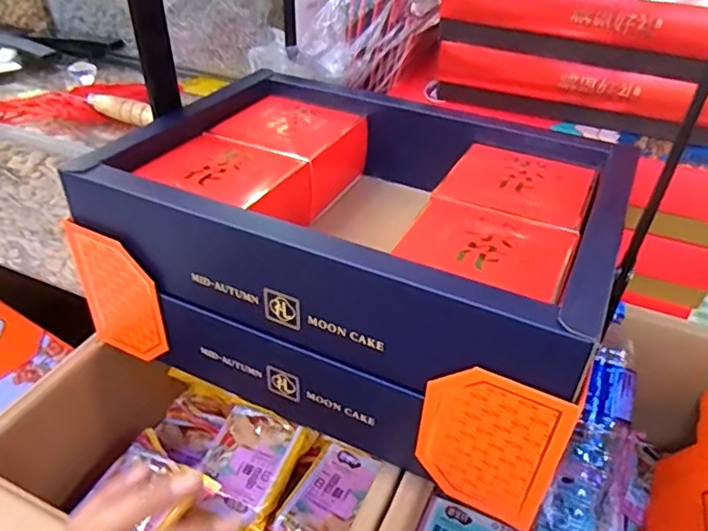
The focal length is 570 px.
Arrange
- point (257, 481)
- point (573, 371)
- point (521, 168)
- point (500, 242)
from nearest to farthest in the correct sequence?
1. point (573, 371)
2. point (500, 242)
3. point (521, 168)
4. point (257, 481)

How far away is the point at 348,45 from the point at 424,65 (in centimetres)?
8.0

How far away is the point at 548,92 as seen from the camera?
535mm

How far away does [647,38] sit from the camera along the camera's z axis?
458mm

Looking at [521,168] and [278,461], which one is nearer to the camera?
[521,168]

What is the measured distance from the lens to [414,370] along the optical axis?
33.9 centimetres

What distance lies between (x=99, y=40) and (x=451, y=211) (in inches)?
24.02

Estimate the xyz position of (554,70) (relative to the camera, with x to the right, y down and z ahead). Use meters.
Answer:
(0.181, -0.176, 0.515)

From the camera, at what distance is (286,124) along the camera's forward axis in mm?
514

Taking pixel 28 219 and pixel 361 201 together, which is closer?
pixel 361 201

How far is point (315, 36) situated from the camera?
551 mm

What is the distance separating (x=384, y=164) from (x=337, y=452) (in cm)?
28.0

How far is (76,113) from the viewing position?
1.950 feet

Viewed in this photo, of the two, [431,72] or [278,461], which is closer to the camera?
[278,461]

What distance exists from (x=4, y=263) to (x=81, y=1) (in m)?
0.364

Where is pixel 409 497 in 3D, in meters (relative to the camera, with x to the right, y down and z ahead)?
(0.037, 0.156, 0.385)

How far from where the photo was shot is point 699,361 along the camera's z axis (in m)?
0.534

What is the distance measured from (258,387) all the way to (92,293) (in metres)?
0.153

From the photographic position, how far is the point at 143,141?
0.436m

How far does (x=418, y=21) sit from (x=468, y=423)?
39.1 centimetres

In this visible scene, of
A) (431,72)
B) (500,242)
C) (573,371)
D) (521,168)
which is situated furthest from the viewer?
(431,72)

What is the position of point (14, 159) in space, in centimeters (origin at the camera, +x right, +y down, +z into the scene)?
(-35.0, -10.9, 59.1)

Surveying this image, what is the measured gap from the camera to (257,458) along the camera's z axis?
0.525 m
